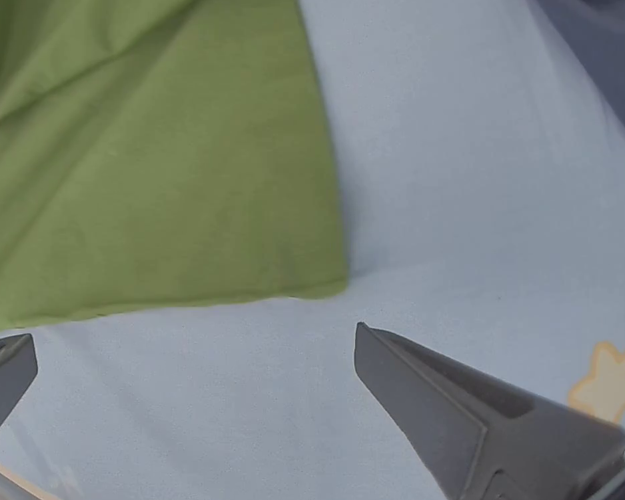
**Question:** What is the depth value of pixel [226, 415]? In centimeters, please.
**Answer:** 16.2 centimeters.

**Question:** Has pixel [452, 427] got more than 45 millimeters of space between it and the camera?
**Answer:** Yes.

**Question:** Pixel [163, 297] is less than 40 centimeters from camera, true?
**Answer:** Yes.

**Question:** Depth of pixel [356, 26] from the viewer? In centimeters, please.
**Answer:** 12.4 centimeters.

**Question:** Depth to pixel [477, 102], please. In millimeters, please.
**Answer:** 119 millimeters.

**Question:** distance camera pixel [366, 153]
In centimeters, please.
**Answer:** 13.1 centimeters.

